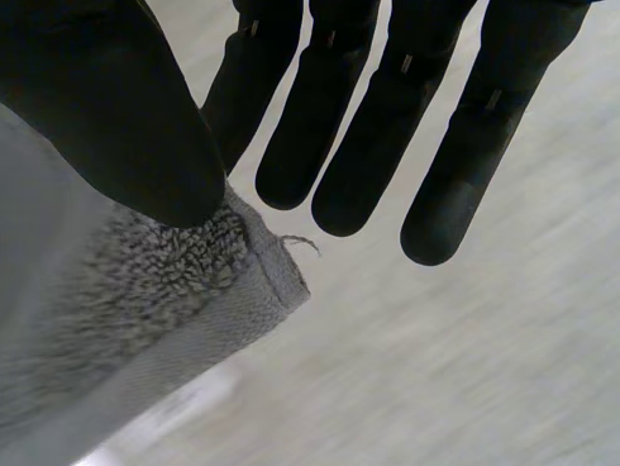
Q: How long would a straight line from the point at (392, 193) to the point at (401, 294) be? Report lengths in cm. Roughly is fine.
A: 11 cm
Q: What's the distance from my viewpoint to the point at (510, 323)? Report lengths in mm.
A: 532 mm
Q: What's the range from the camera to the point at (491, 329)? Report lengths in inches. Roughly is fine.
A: 21 in
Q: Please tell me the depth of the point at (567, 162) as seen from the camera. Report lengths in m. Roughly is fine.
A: 0.55 m
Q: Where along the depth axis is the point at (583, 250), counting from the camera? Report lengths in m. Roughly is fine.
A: 0.54 m
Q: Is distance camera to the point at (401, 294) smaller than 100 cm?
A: yes
